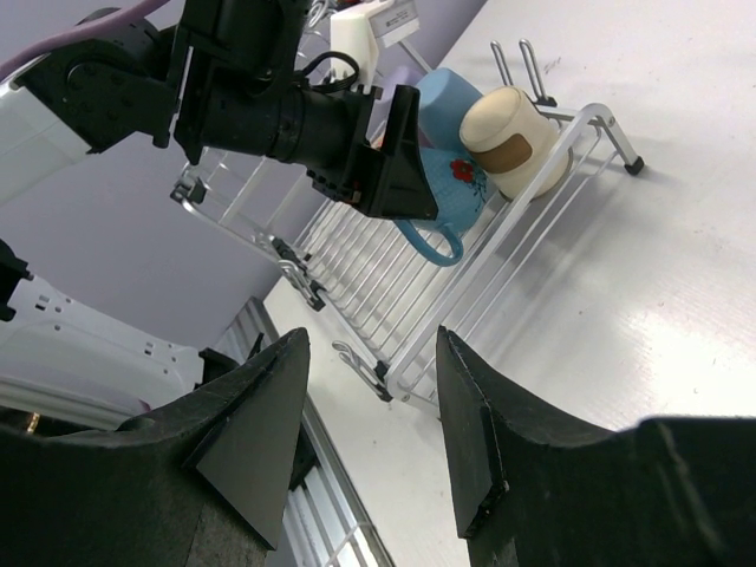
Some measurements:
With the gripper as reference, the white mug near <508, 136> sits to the right.
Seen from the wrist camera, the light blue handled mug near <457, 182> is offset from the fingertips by 0.07 metres to the right.
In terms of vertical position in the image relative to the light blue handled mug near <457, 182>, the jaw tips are further down.
